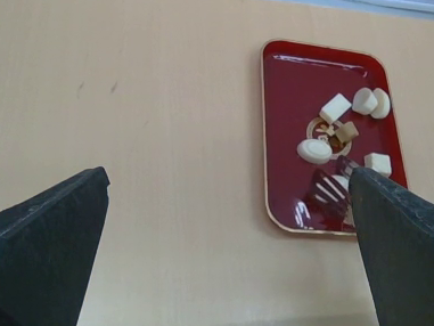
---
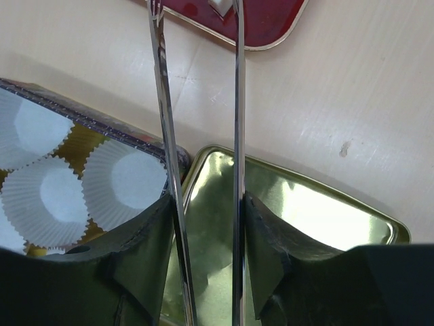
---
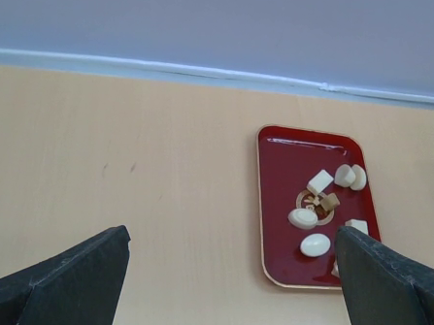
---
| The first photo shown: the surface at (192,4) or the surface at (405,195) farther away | The surface at (192,4) |
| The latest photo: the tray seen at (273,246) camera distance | 46 centimetres |
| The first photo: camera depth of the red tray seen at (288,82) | 53 centimetres |
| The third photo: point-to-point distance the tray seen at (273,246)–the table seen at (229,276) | 7 centimetres |
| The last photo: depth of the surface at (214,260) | 44 centimetres |
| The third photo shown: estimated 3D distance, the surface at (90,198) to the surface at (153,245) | 10 centimetres |
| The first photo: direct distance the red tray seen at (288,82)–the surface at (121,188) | 23 centimetres |
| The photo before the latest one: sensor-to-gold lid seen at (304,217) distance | 22 centimetres |
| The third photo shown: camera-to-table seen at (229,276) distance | 44 centimetres |
